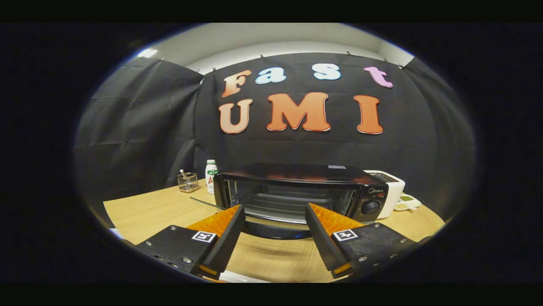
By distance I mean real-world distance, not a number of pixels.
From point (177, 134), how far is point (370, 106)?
162.4 cm

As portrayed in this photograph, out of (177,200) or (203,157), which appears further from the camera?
(203,157)

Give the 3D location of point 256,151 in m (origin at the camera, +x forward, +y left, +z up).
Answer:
(0.997, 0.133, 0.063)

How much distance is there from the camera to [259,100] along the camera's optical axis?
0.934 meters

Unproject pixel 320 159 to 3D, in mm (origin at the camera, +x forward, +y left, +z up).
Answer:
(824, -278, -3)

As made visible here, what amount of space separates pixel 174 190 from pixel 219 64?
148.8 centimetres

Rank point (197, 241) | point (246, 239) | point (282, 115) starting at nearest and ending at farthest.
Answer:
1. point (197, 241)
2. point (246, 239)
3. point (282, 115)

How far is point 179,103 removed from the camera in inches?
40.18

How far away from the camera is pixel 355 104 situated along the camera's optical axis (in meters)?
0.691

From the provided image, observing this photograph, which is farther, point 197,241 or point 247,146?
point 247,146

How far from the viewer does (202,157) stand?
125.2 centimetres

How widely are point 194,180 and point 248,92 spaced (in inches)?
32.64

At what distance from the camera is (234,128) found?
3.471ft

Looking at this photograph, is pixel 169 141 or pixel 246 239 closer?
pixel 246 239

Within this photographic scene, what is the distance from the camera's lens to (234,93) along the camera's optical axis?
3.332ft

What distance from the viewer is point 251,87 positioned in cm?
95.1

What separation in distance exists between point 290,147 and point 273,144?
12.2 centimetres

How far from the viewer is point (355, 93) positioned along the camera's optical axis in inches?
26.88

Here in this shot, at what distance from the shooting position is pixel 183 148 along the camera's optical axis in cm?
119.1

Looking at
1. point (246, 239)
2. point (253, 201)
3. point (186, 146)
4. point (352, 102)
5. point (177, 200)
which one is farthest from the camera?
point (186, 146)

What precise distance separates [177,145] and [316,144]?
1262mm

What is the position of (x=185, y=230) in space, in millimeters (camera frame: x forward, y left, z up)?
(72, 65, -59)

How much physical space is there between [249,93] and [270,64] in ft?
1.131
